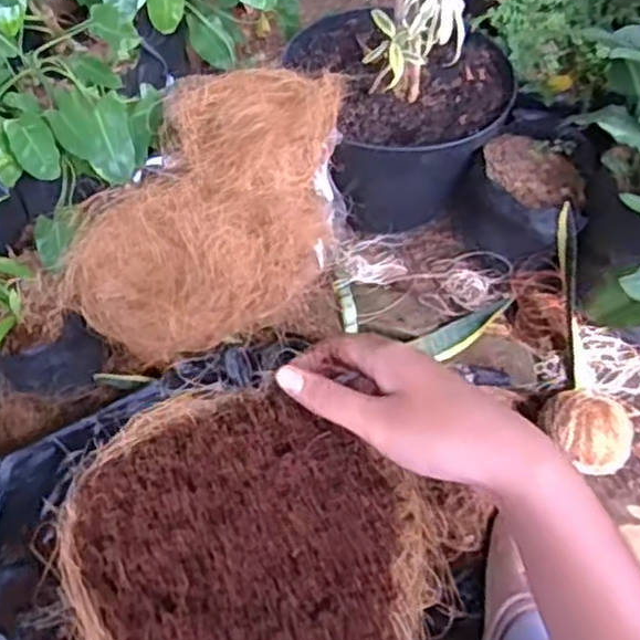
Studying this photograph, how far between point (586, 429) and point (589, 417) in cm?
1.4

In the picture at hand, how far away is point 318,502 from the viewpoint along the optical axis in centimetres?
41.1

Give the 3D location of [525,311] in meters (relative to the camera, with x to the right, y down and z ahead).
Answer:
(0.245, -0.017, 0.980)

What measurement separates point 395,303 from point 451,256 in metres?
0.12

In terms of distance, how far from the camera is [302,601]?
1.269 ft

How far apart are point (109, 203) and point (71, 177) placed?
74 mm

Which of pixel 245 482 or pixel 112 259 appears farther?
pixel 112 259

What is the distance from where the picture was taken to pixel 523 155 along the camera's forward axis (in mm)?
963

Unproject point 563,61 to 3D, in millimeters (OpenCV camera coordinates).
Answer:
(318, -345, 1018)

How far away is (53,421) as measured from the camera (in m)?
0.84

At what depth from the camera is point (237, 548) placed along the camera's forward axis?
1.298 feet

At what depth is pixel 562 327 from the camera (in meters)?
0.95

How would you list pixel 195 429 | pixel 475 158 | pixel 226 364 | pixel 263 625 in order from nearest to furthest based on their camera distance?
pixel 263 625 < pixel 195 429 < pixel 226 364 < pixel 475 158

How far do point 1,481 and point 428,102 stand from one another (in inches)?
25.66

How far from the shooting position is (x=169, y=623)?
1.226 ft

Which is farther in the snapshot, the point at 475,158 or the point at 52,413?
the point at 475,158

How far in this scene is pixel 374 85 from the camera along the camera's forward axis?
0.92m

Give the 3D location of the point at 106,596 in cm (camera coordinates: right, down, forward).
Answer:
(-10.5, 13.2, 38.1)

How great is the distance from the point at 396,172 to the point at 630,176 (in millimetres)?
259

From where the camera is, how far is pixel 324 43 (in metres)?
0.98

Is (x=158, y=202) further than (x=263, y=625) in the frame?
Yes

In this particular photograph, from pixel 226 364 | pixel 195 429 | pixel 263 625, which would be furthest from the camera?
pixel 226 364

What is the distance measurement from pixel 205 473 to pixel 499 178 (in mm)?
640
